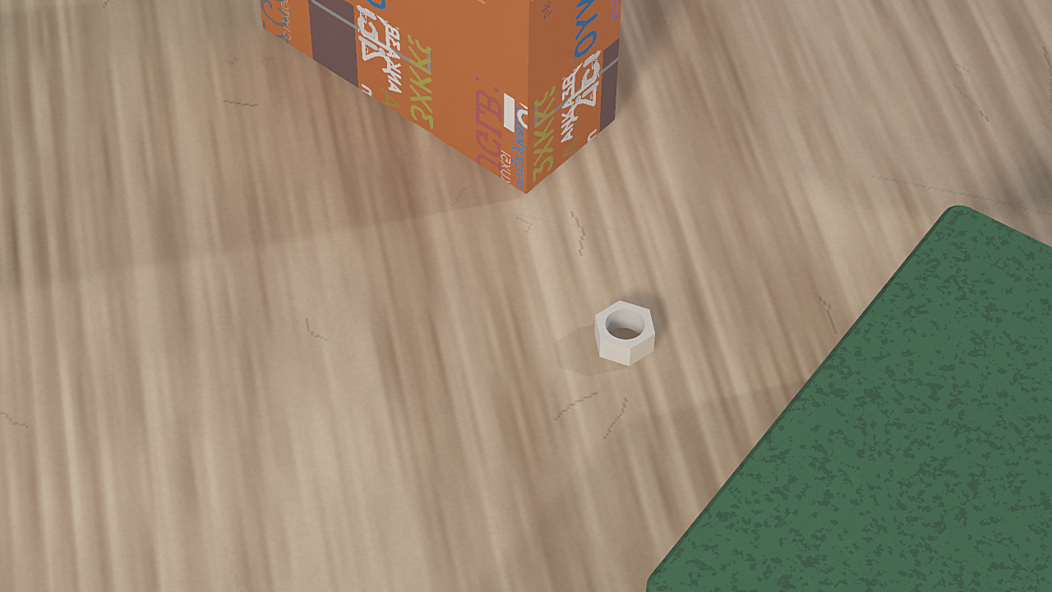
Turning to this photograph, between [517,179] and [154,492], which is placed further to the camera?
[517,179]

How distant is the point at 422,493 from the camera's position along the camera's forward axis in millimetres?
389

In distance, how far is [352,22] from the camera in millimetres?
439

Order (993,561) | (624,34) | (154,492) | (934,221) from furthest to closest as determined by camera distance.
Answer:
(624,34), (934,221), (154,492), (993,561)

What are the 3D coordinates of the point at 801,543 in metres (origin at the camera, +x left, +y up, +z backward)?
(-0.040, -0.036, -0.337)

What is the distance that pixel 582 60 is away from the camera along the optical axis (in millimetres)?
423

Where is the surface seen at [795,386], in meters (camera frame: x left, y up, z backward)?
(-0.047, -0.016, -0.405)

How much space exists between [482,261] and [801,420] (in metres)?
0.091

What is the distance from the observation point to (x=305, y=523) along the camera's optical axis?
1.264 ft

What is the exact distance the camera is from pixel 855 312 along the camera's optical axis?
41.6 cm

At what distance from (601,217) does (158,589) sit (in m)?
0.110

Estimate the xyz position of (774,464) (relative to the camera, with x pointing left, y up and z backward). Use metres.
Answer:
(-0.037, -0.025, -0.346)

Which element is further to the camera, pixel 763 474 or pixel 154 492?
pixel 154 492

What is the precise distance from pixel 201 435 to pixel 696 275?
0.093 m

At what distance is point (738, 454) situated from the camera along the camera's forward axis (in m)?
0.395

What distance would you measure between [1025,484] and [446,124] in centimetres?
14.2

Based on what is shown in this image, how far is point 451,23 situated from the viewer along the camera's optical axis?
41.7 centimetres

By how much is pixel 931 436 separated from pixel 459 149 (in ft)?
0.413

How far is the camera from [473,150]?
43.6 cm

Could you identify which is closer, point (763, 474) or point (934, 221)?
point (763, 474)

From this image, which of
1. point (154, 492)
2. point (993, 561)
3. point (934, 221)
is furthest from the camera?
point (934, 221)

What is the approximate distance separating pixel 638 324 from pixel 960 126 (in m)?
0.082

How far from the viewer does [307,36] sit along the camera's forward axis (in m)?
0.453
